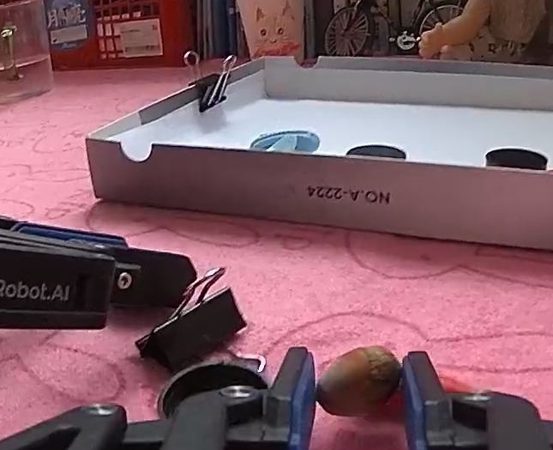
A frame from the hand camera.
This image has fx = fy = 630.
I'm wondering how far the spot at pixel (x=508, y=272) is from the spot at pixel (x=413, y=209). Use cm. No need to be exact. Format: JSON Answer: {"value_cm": 5}
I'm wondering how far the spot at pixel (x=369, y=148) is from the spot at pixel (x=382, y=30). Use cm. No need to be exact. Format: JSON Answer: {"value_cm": 33}
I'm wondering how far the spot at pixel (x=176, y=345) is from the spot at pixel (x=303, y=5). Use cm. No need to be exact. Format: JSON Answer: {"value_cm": 56}
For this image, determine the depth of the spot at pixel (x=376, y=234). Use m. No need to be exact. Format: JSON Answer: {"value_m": 0.28}
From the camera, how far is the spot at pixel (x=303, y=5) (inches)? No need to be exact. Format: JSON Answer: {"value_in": 27}
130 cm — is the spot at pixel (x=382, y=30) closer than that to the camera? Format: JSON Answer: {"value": true}
